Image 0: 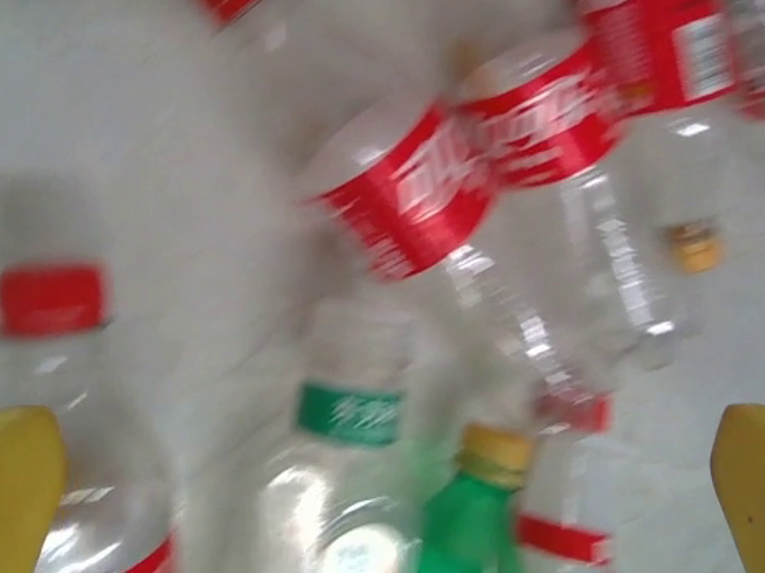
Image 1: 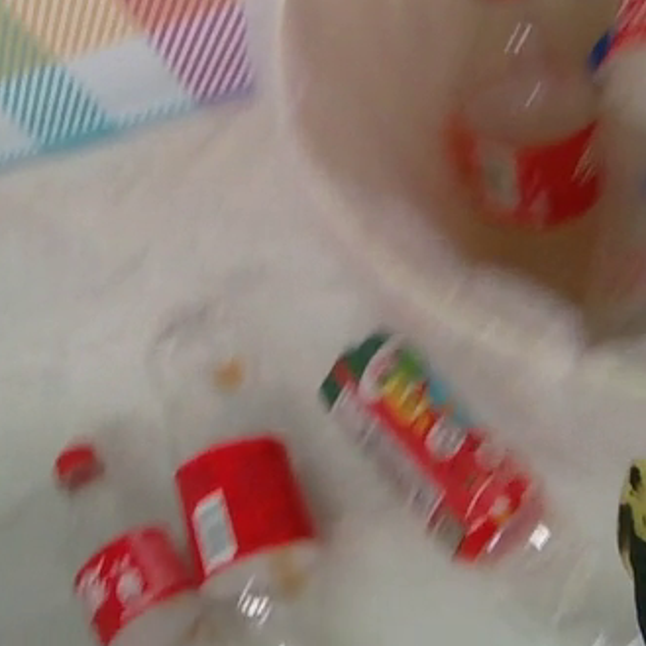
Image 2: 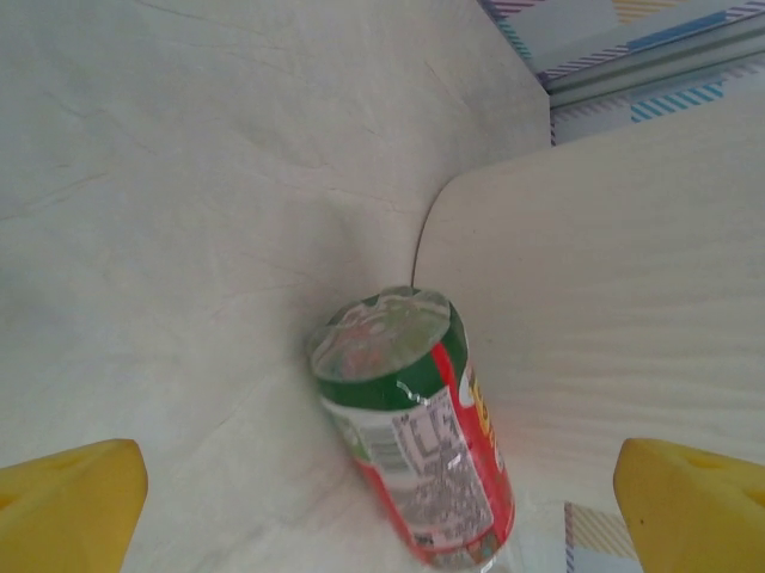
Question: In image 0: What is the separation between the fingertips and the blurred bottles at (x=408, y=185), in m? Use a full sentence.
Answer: The blurred bottles at (x=408, y=185) lies roughly 0.134 meters from the fingertips.

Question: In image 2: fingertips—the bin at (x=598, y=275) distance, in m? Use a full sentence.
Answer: The separation between the fingertips and the bin at (x=598, y=275) measures 0.153 meters.

